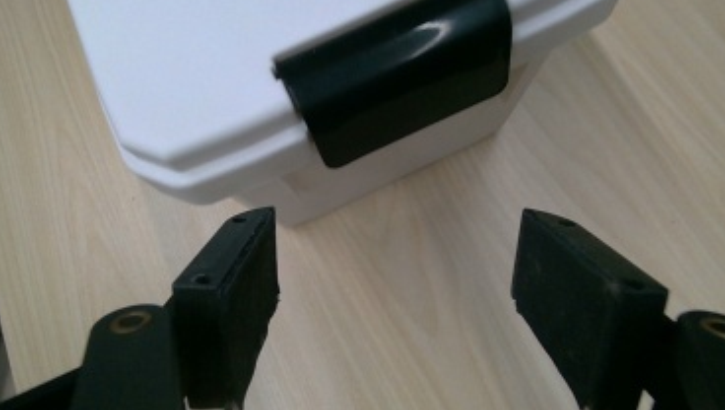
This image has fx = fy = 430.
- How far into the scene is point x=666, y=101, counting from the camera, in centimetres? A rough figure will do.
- About 27 centimetres from the camera.
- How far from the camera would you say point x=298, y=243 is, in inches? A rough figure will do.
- Roughly 10 inches from the viewpoint.
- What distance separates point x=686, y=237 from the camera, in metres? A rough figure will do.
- 0.25 metres, roughly.
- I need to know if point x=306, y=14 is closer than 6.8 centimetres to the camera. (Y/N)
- N
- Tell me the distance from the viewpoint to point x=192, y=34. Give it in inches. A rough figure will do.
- Approximately 5 inches.
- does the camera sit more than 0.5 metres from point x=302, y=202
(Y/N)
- N
